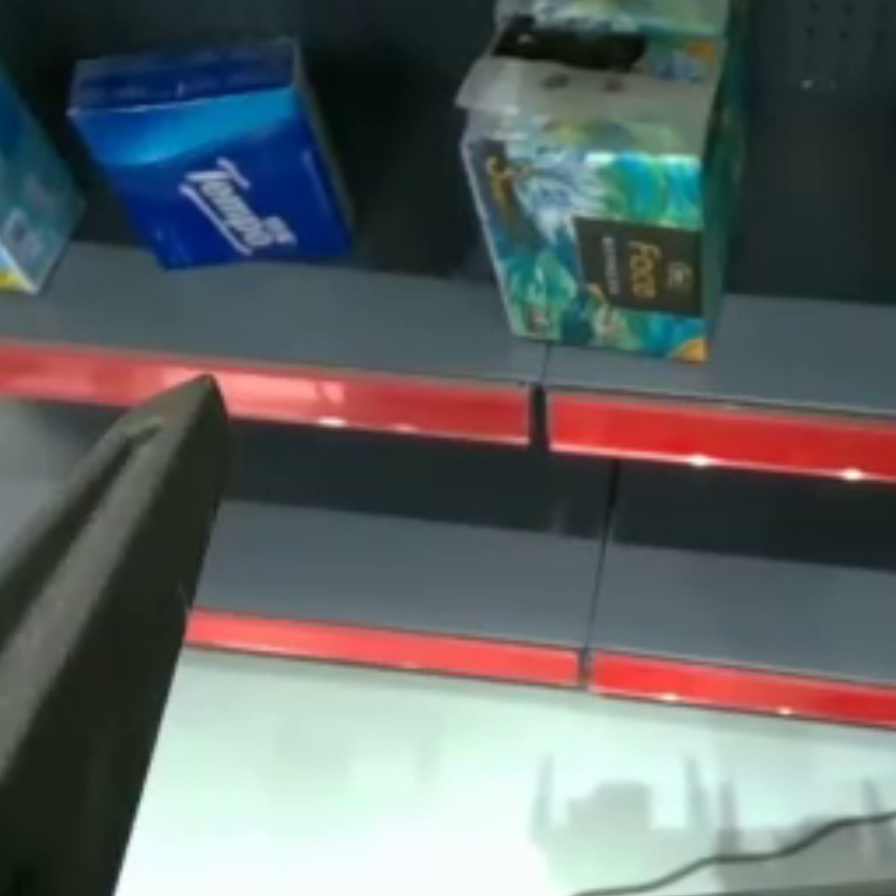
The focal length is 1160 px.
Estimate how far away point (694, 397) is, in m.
0.743
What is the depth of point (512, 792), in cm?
115.3
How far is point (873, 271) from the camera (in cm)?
79.0
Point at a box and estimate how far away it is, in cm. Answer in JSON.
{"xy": [194, 117], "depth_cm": 70.9}
